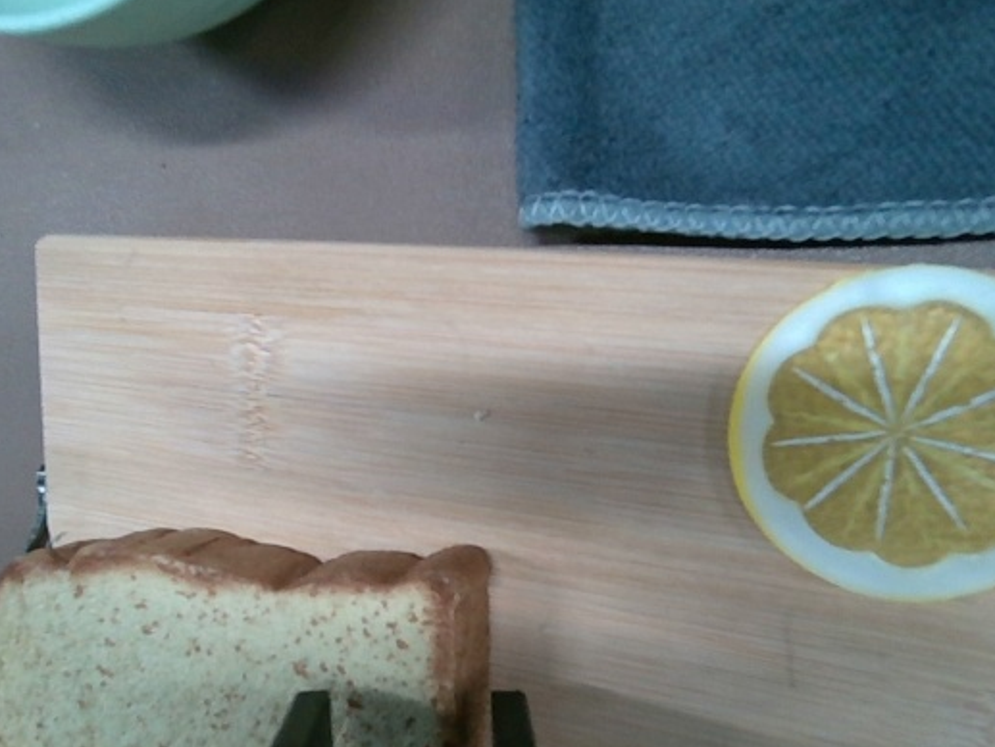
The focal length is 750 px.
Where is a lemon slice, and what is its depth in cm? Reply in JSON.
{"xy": [901, 416], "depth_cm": 12.8}
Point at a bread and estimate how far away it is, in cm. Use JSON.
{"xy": [149, 657], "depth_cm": 17.9}
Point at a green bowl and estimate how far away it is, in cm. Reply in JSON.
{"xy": [97, 29], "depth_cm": 13.3}
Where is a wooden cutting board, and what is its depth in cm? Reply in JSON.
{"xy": [328, 401], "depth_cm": 17.1}
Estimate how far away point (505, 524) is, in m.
0.16
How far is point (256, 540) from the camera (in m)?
0.18
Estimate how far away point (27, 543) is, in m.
0.23
